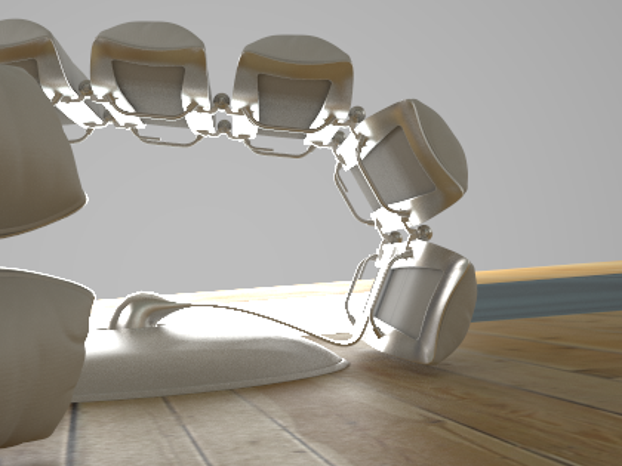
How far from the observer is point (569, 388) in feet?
4.02

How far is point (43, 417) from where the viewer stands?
939 millimetres

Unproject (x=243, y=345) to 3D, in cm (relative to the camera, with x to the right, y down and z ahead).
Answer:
(-8, 13, 153)

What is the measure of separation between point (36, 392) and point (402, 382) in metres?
0.56

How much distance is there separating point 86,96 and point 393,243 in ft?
1.67

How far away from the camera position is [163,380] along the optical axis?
143 cm

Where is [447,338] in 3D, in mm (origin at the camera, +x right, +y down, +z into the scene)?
(145, 113, 1424)

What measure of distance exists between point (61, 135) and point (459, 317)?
1.96 ft

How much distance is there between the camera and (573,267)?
6888 millimetres

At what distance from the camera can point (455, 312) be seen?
142 centimetres

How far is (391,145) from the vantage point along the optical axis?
1.46 meters

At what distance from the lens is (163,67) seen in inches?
56.0

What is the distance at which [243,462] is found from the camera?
2.94 ft

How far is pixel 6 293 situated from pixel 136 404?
17.4 inches

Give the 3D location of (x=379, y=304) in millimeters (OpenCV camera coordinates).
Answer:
(86, 91, 1685)

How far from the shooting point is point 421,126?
1418mm
